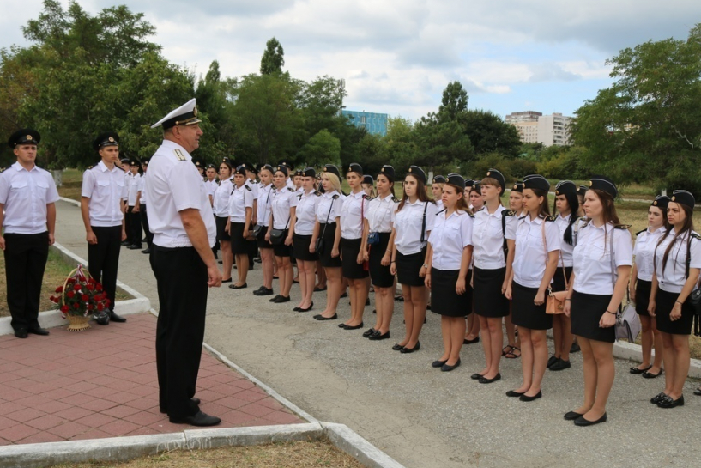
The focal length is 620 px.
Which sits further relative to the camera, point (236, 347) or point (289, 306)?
point (289, 306)

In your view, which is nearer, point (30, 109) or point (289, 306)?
point (289, 306)

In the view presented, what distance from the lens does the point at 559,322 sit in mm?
6427

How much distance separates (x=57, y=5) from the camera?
139 feet

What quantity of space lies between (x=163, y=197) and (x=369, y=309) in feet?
17.8

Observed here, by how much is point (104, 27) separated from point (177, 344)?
135 feet

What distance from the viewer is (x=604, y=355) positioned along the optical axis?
4.82 meters

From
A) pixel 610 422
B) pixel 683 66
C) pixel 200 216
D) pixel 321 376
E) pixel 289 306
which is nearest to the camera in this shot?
pixel 200 216

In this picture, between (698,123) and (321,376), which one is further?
(698,123)

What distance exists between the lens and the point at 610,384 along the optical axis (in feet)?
15.9

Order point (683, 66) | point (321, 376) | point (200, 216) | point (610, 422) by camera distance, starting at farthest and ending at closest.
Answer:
1. point (683, 66)
2. point (321, 376)
3. point (610, 422)
4. point (200, 216)

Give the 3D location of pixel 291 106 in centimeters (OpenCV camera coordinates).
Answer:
(-529, -1134, 5507)

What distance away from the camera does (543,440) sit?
457 cm

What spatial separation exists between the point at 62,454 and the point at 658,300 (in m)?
4.95

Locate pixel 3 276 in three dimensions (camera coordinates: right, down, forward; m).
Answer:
(-5.71, 0.69, 10.15)

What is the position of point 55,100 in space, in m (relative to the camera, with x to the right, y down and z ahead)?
(-14.56, -6.56, 30.35)

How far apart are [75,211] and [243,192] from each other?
15448 millimetres

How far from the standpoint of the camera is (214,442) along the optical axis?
13.4 feet

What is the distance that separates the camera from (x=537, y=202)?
18.0ft

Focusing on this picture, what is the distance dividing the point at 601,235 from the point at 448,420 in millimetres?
1903

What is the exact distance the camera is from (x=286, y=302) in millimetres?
9272

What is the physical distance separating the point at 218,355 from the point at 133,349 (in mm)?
895

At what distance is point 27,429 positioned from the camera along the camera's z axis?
13.8 ft
